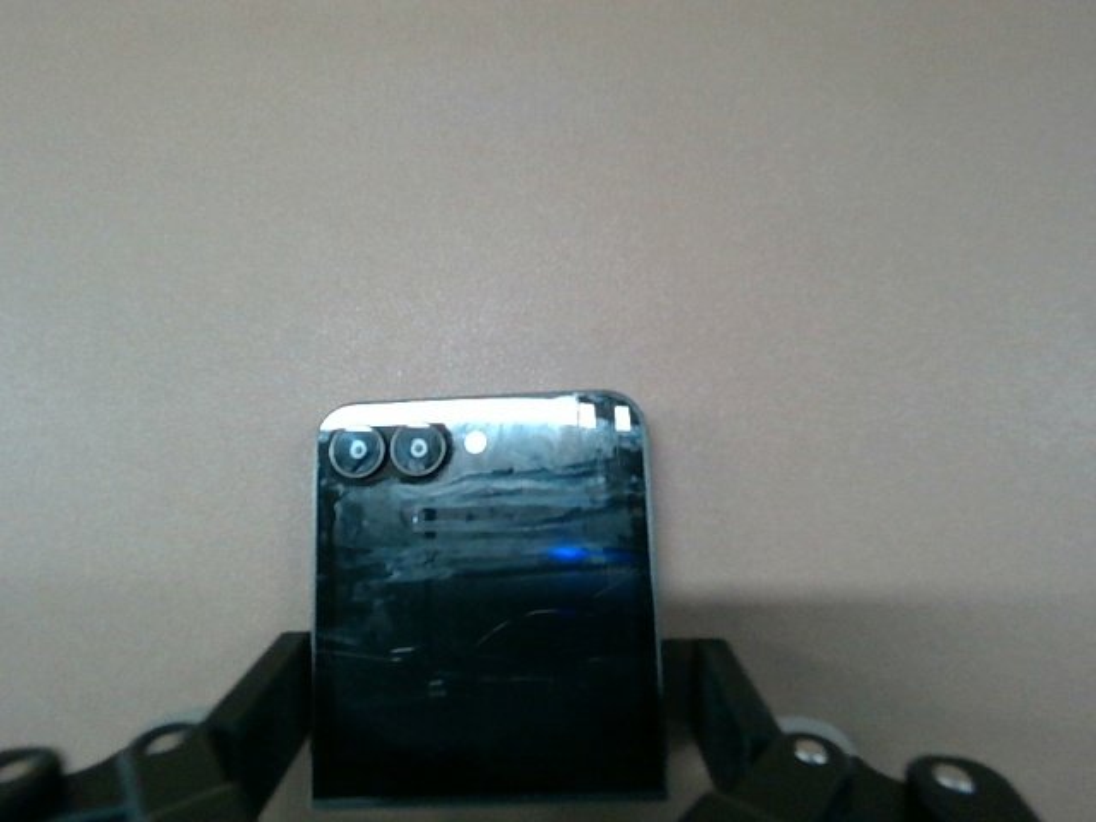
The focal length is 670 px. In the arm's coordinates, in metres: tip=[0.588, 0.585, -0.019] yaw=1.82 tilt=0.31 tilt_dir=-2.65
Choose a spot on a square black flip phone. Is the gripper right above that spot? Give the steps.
Square black flip phone: at (485, 637)
Going straight down, the gripper lands at: (508, 654)
Offset right in the image ~ -0.001 m
Offset up in the image ~ 0.008 m
Image right, in the arm's axes = (cos(yaw), sin(yaw)) = (cos(1.82), sin(1.82)) = (-0.247, 0.969)
Image up, in the arm's axes = (-sin(yaw), cos(yaw)) = (-0.969, -0.247)
Move = offset right * image right + offset up * image up = -0.001 * (-0.247, 0.969) + 0.008 * (-0.969, -0.247) = (-0.008, -0.003) m
New position = tip + move = (0.588, 0.585) + (-0.008, -0.003) = (0.580, 0.582) m
Distance to move = sqrt((-0.008)**2 + (-0.003)**2) = 0.009 m
Lined up (within 0.02 m)? 0.009 < 0.02, so yes
